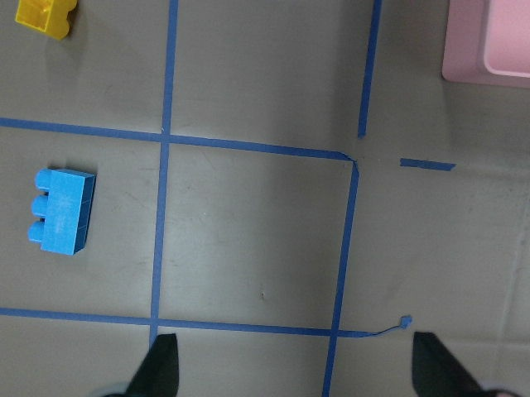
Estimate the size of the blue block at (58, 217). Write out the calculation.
Physical size ≈ 9.7 cm
Endpoints: (54, 251), (66, 169)
Apparent size = √((66 − 54)² + (251 − 169)²) = 83 px
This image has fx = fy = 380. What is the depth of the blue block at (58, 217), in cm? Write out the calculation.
Depth = focal length × physical size ÷ apparent size = 380 × 9.7 ÷ 83 = 44.4 cm
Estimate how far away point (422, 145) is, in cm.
49.1
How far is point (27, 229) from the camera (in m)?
0.477
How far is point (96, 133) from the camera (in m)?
0.463
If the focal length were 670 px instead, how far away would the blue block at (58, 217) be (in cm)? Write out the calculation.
Depth = focal length × physical size ÷ apparent size = 670 × 9.7 ÷ 83 = 78.3 cm
